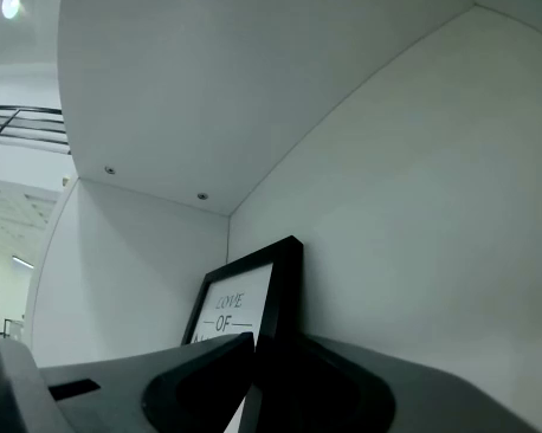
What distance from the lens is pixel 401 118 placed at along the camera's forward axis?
91 millimetres

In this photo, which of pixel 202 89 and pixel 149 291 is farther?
pixel 149 291

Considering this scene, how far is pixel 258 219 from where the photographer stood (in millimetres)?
203

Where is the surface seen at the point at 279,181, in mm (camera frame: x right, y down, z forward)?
(9, -37, 188)

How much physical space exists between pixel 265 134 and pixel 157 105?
0.340ft

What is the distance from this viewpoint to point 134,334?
14.6 centimetres

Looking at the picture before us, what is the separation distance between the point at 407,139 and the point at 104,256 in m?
0.301

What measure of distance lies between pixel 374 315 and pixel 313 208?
85 millimetres

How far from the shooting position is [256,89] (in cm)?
13.4

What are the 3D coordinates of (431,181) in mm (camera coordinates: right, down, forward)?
(78, -20, 71)

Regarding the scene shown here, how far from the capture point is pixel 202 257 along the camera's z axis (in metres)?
0.240

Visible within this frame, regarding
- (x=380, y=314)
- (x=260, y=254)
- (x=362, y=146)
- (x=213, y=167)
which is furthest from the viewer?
(x=213, y=167)

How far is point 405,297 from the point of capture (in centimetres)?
6.6

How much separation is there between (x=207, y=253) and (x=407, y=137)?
253 millimetres

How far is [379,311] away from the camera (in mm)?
73

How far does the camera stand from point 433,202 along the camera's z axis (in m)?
0.068

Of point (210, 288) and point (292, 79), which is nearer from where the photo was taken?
point (292, 79)

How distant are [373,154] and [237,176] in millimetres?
157

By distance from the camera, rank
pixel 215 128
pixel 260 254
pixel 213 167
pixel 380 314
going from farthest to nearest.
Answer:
pixel 213 167
pixel 215 128
pixel 260 254
pixel 380 314

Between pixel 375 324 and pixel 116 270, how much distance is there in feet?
0.841

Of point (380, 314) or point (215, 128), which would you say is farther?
point (215, 128)

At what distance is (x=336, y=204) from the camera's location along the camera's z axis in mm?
118

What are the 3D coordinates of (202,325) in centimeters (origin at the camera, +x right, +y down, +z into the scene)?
(-6.4, 10.1, 14.1)
